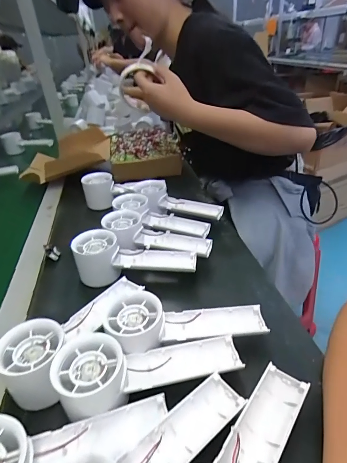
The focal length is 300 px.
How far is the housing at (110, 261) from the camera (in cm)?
40.3
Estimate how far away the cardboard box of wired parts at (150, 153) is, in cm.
74.5
